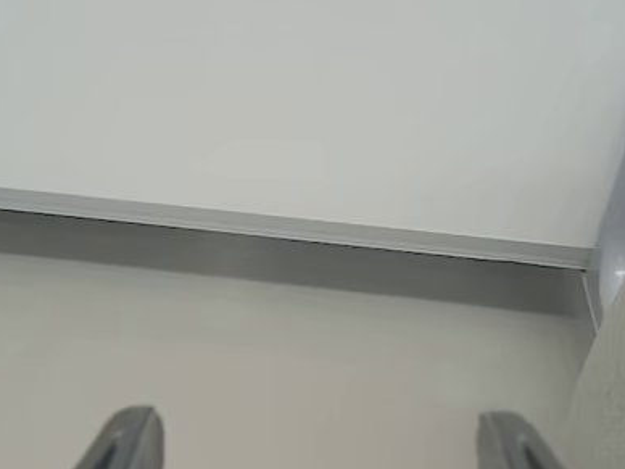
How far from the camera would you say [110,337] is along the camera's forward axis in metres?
0.625

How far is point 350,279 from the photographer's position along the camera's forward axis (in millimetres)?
703

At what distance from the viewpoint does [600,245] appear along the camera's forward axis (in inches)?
24.14

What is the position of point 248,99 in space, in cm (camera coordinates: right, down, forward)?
(-4.7, -9.7, 60.2)

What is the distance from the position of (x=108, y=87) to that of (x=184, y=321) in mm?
189

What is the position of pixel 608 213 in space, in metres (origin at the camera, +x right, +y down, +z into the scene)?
(0.222, -0.014, 0.608)

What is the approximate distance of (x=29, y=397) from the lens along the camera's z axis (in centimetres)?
56.8

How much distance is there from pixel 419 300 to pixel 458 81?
19.2 cm

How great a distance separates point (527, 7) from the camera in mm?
547

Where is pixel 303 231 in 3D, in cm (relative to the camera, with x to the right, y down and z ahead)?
(-0.7, -0.1, 65.3)

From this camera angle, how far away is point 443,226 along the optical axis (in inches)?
25.14

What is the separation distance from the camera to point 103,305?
25.97 inches

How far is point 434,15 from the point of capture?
1.823 feet

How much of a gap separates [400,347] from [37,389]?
0.924ft

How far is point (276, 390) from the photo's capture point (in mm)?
585
